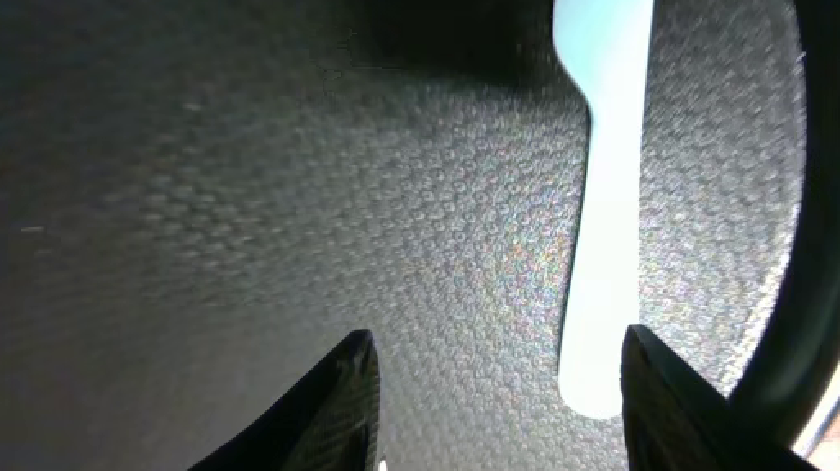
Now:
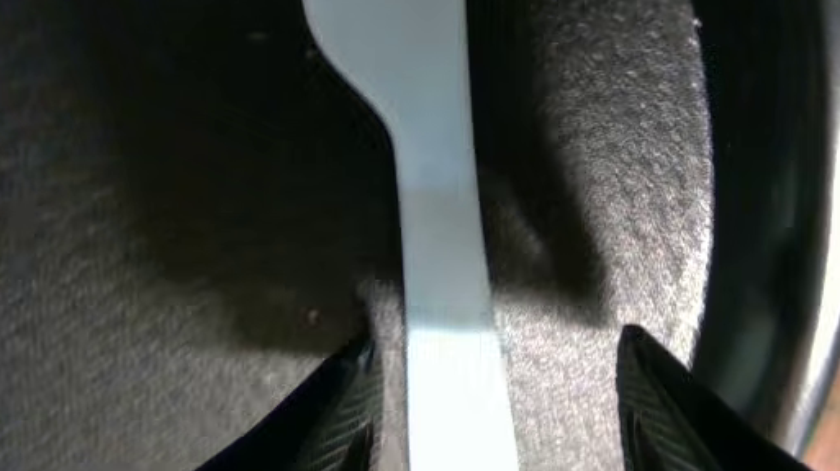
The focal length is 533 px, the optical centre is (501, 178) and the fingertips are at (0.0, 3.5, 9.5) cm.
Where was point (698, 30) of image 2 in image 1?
[804, 59]
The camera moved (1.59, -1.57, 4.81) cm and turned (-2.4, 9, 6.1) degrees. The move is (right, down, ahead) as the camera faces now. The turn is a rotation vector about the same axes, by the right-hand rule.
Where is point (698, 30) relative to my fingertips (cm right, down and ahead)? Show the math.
Same point in image 1: (804, 59)
Lens distortion: small, but the point shifts too little to triangulate reliably
Depth ≈ 8.4 cm
Right of the camera = (x - centre x) · depth / focal length = (698 - 501) · 8.4 / 533 = 3.1 cm
Down from the camera = (y - centre y) · depth / focal length = (30 - 178) · 8.4 / 533 = -2.3 cm
Offset = (right, down, depth) - fingertips = (3.1, -2.3, 8.4) - (0.0, 3.5, 9.5) = (3.1, -5.8, -1.1) cm
If I closed now, would that point be between the fingertips? no
